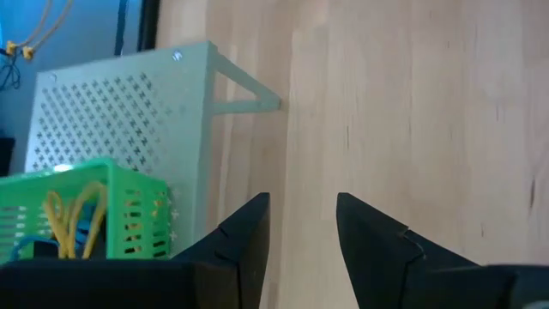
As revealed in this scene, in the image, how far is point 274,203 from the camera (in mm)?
341

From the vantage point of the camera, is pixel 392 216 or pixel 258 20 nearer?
pixel 392 216

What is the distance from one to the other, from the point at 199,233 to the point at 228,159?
0.590 feet

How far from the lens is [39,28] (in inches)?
86.79

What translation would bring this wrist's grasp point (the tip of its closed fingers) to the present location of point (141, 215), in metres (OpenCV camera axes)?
(-0.098, 0.019, 0.071)

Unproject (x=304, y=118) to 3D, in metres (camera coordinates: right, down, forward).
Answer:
(0.034, -0.048, 0.338)

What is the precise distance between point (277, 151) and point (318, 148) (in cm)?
5.2

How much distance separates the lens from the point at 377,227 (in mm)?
75

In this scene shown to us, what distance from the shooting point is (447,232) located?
26.7 cm

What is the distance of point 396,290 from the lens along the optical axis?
62 millimetres

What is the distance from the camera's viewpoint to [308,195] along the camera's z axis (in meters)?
0.325

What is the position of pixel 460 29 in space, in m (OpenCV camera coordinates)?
(0.188, -0.131, 0.282)

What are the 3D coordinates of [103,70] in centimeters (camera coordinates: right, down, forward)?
(-16.3, -8.1, 25.9)

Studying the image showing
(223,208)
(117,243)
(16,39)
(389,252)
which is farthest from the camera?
(16,39)

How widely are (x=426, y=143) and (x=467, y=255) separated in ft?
0.367

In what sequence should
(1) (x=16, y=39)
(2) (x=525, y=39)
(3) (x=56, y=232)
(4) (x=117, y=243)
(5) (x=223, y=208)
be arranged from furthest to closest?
(1) (x=16, y=39) → (5) (x=223, y=208) → (2) (x=525, y=39) → (3) (x=56, y=232) → (4) (x=117, y=243)

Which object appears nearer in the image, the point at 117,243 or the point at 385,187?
the point at 117,243

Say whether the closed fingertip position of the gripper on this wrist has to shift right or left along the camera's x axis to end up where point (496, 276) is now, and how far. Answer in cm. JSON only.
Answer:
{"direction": "right", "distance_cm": 2.0}

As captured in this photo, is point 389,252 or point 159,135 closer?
point 389,252

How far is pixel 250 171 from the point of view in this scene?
35.9cm

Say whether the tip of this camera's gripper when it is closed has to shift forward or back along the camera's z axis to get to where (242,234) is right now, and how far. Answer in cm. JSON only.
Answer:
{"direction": "back", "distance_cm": 3.9}

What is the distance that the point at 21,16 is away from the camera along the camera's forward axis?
91.52 inches

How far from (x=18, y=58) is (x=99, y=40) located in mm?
998

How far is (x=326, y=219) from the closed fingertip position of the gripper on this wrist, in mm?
216

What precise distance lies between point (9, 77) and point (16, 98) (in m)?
0.255

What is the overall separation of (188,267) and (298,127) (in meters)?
0.311

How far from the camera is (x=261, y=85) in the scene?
0.298m
